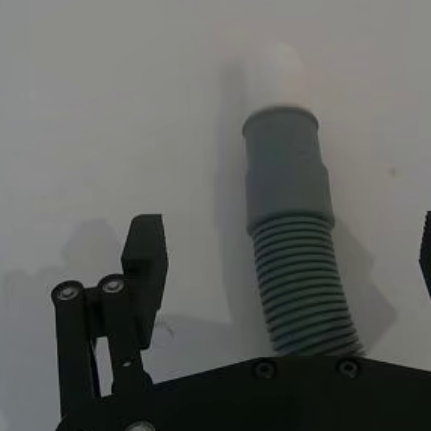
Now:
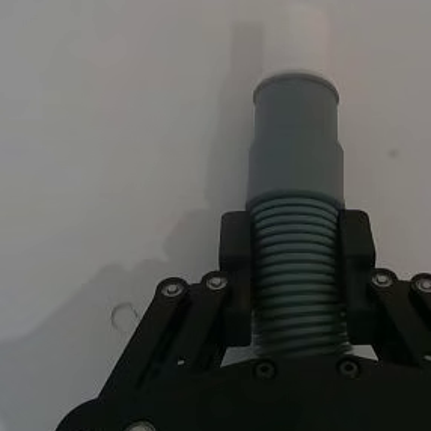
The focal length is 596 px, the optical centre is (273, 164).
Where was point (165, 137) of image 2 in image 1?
[178, 171]
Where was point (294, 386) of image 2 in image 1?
on the gripper
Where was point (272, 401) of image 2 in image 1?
on the gripper
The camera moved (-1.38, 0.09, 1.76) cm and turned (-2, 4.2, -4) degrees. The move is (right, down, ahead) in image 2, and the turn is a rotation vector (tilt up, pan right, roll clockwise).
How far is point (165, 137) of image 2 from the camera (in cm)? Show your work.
In image 1: (178, 171)
Lens distortion: small
Corrected for the turn = (178, 171) rotated by (2, -4.2, 4) degrees = (133, 142)
Shift in x = 133 − 165 = -32 px
Pixels from centre = 133 − 273 = -140 px
Depth = (focal length × move right − pixels from centre × move ahead) ÷ shift = (596 × (-1.38) − (-140) × 1.76) ÷ (-32) = (-822.48 − (-246.4)) ÷ (-32) = -576.08 ÷ (-32) = 18.0 cm
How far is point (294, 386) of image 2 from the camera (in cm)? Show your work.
In image 1: it moves with the camera, so can't triangulate
Depth by eye ≈ 10.6 cm
